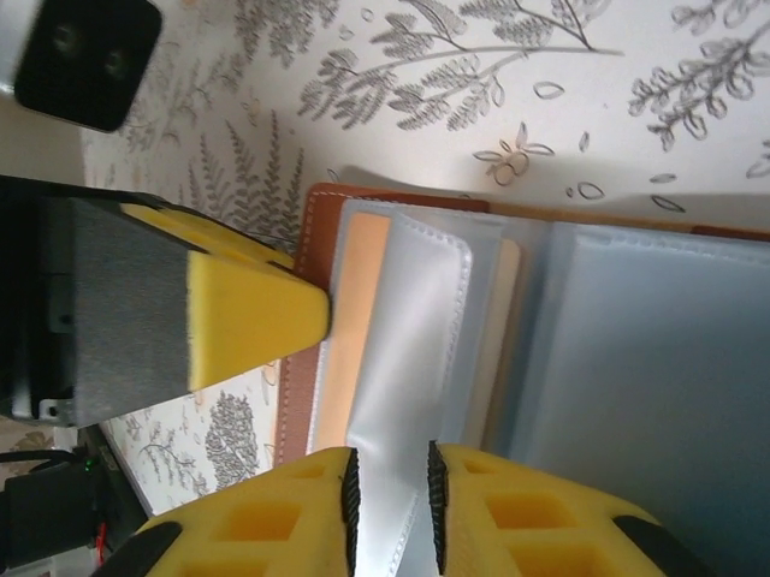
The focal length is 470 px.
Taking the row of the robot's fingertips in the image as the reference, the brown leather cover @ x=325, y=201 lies above it.
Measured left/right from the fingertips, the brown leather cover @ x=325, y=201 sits 1.9 cm to the left.
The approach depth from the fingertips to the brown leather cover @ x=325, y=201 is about 6.8 cm.
